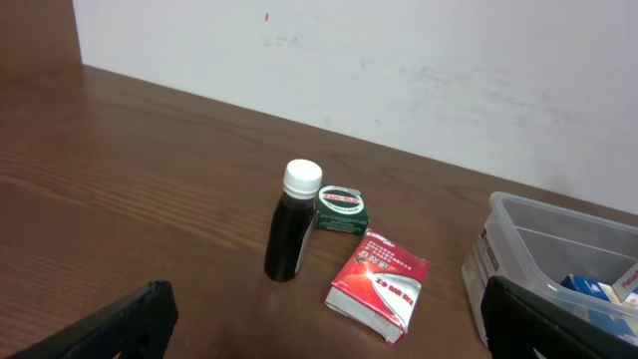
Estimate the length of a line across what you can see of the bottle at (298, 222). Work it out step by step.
Physical span ≈ 3.6 cm
Edges: (273, 215), (313, 226)
Span in pixels = √((313 - 273)² + (226 - 215)²) = 41 px
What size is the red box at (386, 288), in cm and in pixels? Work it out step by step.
Physical span ≈ 6.7 cm
Edges: (345, 265), (415, 305)
Span in pixels = √((415 - 345)² + (305 - 265)²) = 81 px
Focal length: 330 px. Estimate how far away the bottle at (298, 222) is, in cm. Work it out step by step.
Depth = focal length · physical span / span in pixels = 330 · 3.6 / 41 = 29.0 cm
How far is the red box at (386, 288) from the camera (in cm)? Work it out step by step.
Depth = focal length · physical span / span in pixels = 330 · 6.7 / 81 = 27.3 cm
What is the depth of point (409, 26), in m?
0.515
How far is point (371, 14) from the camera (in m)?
0.515
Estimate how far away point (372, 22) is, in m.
0.520
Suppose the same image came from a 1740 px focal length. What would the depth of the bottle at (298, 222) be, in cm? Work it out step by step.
Depth = focal length · physical span / span in pixels = 1740 · 3.6 / 41 = 152.8 cm
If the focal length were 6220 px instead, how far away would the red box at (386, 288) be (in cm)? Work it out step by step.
Depth = focal length · physical span / span in pixels = 6220 · 6.7 / 81 = 514.5 cm
